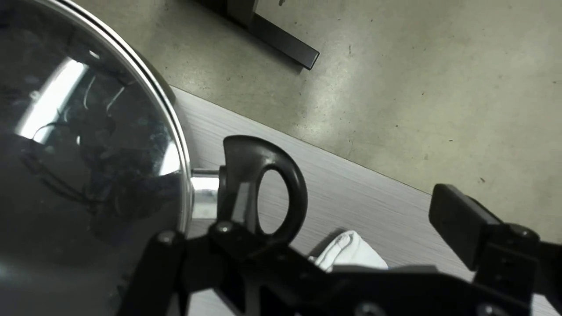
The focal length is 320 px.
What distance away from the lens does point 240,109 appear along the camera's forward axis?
4.108 ft

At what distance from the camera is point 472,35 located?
1367 mm

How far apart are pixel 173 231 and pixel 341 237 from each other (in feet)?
0.791

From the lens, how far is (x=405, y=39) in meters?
1.316

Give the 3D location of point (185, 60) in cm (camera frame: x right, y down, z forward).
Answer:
(-35.4, -36.7, 119.9)

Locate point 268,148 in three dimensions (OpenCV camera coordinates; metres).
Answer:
(-0.007, -0.007, 0.203)

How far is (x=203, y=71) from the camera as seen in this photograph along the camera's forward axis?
121.3 centimetres

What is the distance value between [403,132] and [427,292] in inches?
54.82

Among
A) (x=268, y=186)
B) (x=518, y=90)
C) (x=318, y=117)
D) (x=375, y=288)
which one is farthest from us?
(x=518, y=90)

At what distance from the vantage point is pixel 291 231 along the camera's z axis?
19.8 cm

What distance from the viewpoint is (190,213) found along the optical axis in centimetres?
21.7

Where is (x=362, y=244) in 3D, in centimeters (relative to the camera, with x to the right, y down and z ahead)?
(8.4, 8.9, 33.2)

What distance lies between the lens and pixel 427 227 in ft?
1.138

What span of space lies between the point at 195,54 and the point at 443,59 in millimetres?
1016

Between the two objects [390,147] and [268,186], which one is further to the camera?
[390,147]

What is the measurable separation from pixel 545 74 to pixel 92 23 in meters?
1.837

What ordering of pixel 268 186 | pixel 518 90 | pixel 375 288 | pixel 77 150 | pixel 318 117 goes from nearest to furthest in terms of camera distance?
pixel 375 288
pixel 77 150
pixel 268 186
pixel 318 117
pixel 518 90

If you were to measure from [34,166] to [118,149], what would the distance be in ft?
0.206

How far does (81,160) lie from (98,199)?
31 mm

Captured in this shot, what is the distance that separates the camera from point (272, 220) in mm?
318

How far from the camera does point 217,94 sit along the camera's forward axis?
1.232 metres

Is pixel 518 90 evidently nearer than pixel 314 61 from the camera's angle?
No

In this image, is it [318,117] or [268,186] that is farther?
[318,117]
